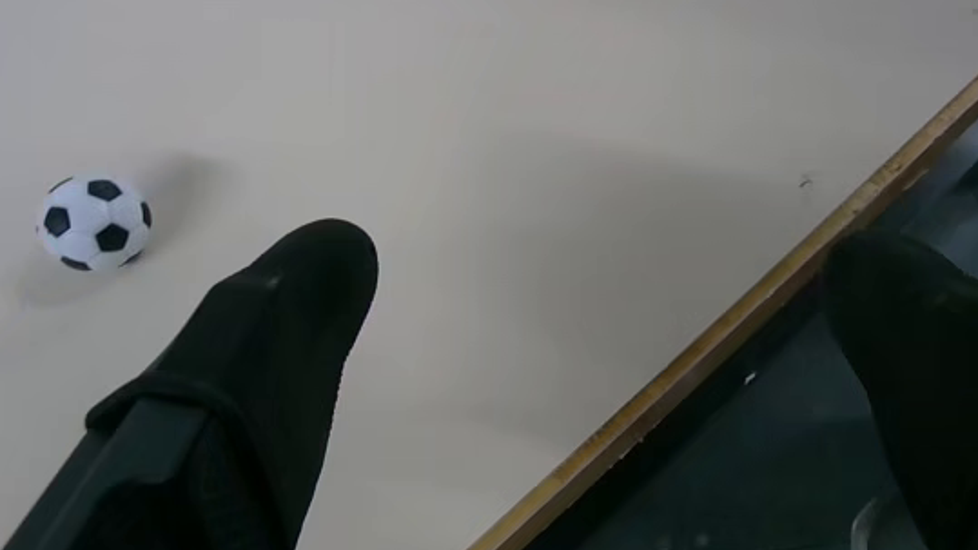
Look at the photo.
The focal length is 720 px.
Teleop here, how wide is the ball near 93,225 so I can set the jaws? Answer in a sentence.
In reality, the ball near 93,225 is 2.8 cm wide.
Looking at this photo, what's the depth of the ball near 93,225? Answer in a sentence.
Along the camera's viewing axis, the ball near 93,225 is 17.4 cm out.
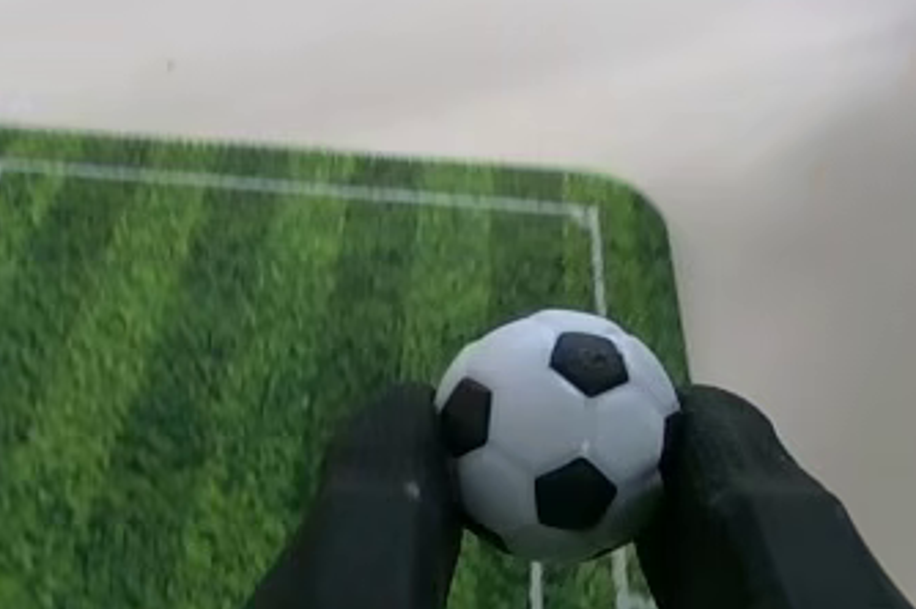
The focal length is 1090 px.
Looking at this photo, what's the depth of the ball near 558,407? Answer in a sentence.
Along the camera's viewing axis, the ball near 558,407 is 9.0 cm out.
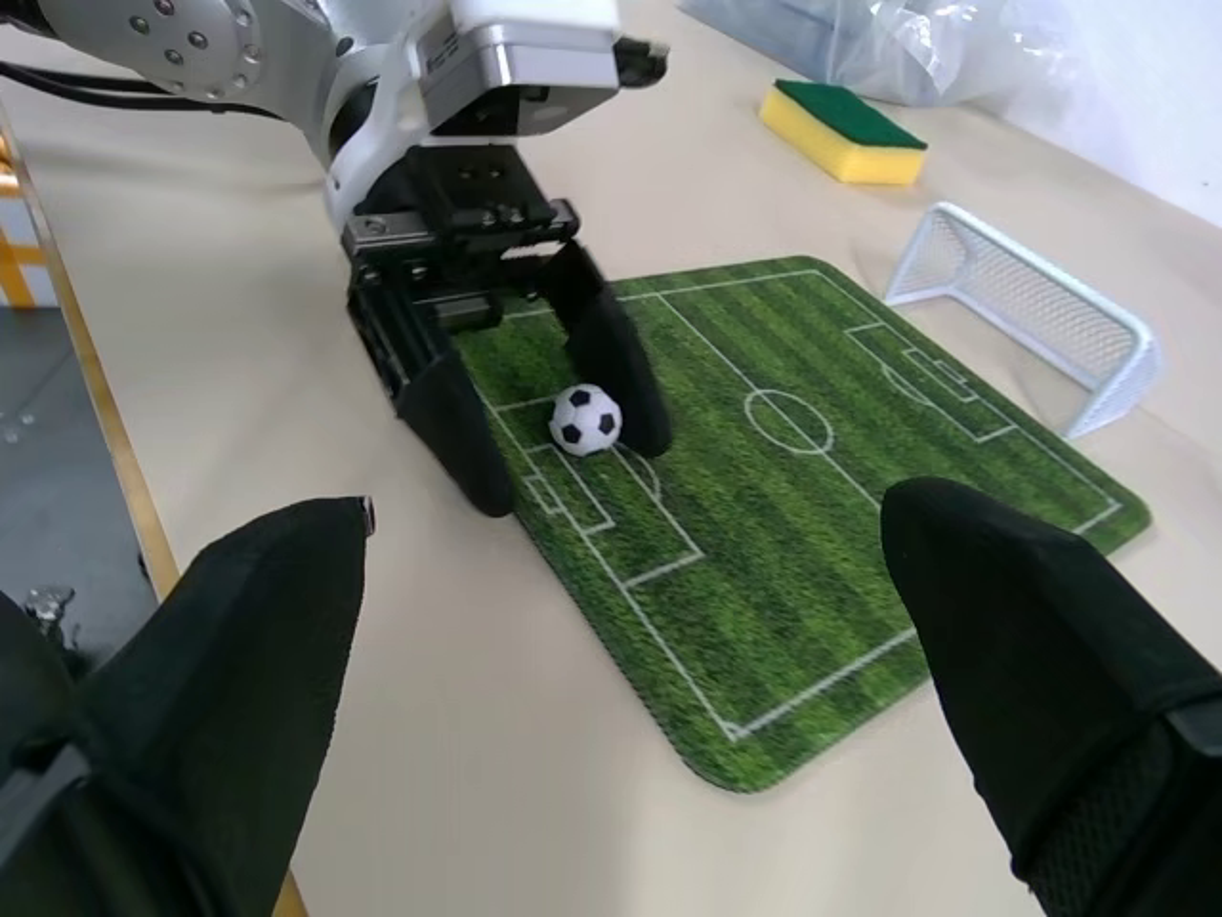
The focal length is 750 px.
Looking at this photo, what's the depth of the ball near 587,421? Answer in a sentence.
Along the camera's viewing axis, the ball near 587,421 is 23.4 cm out.
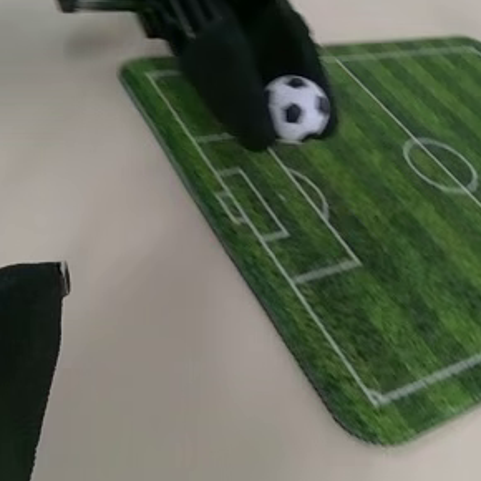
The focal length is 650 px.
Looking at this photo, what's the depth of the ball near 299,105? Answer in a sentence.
Along the camera's viewing axis, the ball near 299,105 is 22.3 cm out.
